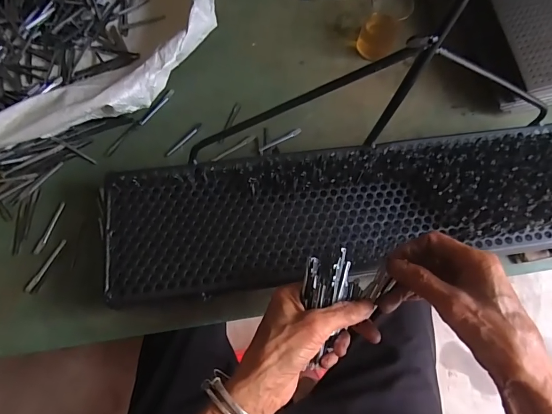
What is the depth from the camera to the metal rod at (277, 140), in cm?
49.8
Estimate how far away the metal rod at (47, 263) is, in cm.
43.6
